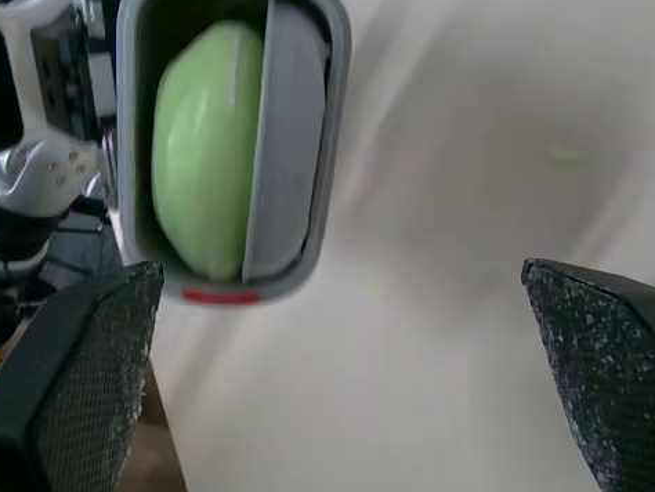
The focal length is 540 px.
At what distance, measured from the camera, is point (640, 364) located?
0.071 meters

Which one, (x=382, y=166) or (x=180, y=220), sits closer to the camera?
(x=180, y=220)

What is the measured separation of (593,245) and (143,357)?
4.35 inches

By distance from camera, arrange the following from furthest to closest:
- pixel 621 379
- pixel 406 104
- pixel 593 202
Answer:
pixel 406 104, pixel 593 202, pixel 621 379

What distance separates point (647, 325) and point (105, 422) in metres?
0.072

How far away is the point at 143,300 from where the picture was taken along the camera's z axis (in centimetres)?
8.8

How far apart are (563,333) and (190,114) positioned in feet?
0.241

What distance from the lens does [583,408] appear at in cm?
8.5

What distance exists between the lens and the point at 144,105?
10.1 cm

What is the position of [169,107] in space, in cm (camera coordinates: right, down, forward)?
(-2.8, -2.5, 9.4)

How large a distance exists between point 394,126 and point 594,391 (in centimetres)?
15.5

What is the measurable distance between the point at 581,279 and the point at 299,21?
6.4cm

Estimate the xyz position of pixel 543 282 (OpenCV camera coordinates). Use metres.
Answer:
(0.039, 0.007, 0.100)

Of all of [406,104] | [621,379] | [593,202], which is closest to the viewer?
[621,379]

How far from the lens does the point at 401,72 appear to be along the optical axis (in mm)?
224

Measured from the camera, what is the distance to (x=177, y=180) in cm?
9.3

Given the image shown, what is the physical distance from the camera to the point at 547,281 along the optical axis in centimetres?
9.8

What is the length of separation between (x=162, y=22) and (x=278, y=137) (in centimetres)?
3.2

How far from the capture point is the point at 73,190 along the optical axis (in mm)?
305

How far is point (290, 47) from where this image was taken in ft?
0.300

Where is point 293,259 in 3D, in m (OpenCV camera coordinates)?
(-0.007, 0.002, 0.108)

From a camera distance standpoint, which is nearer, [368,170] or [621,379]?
[621,379]

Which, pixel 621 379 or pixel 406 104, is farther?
pixel 406 104
